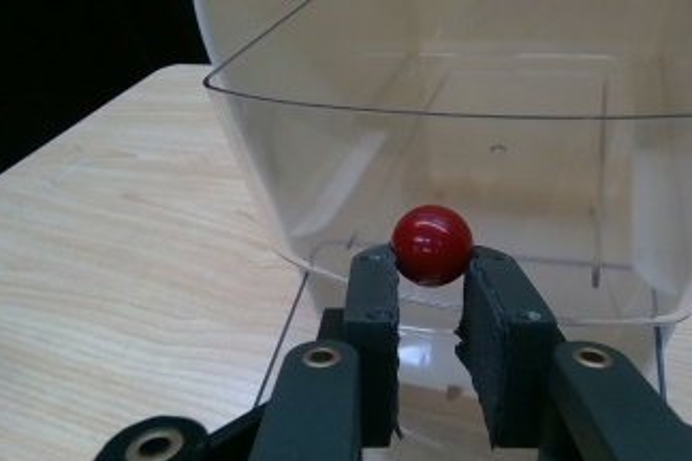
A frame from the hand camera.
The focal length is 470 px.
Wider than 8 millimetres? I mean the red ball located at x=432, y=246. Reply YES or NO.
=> YES.
